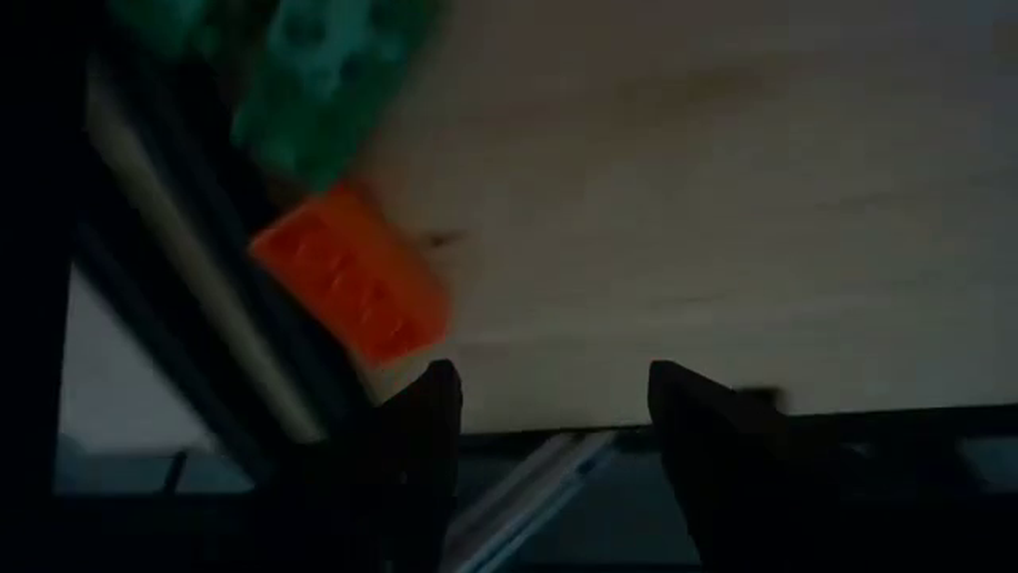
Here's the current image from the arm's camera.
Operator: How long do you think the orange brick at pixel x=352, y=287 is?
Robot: 6.4 cm
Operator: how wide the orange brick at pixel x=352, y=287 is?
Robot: 4.3 cm
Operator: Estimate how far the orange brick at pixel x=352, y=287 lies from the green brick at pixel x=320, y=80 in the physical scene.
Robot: 6.8 cm
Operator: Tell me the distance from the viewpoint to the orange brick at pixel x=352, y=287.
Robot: 17.7 cm
